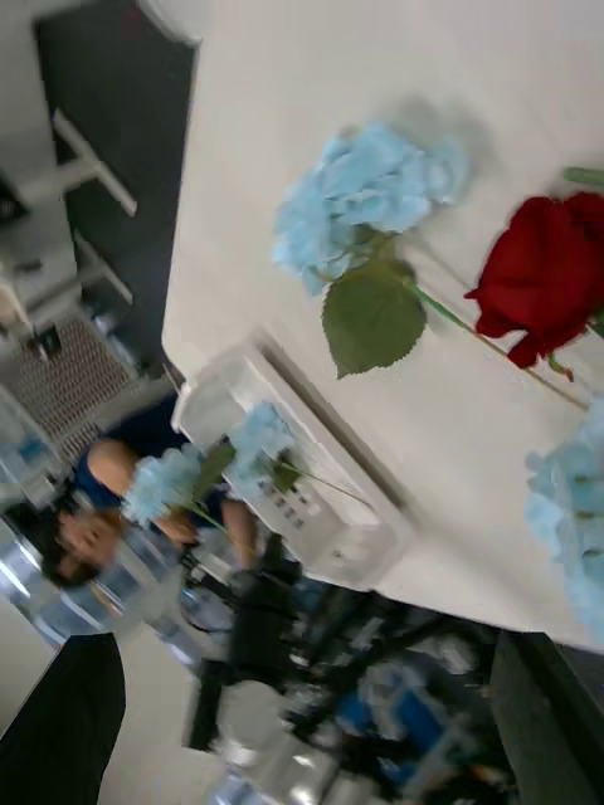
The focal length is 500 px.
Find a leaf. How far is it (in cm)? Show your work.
Location: (371, 315)
Endpoints: (357, 268), (387, 365)
Size in the image = √((387 − 357)² + (365 − 268)²) = 102 px
Real size ≈ 8.1 cm
Distance from the camera = focal length × real size / size in the image = 500 × 8.1 / 102 = 39.7 cm
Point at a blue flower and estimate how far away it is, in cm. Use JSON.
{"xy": [565, 501], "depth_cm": 28.3}
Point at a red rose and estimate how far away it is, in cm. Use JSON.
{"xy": [550, 269], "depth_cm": 23.8}
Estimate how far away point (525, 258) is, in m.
0.241
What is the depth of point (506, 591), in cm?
60.8
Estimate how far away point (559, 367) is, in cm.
34.6
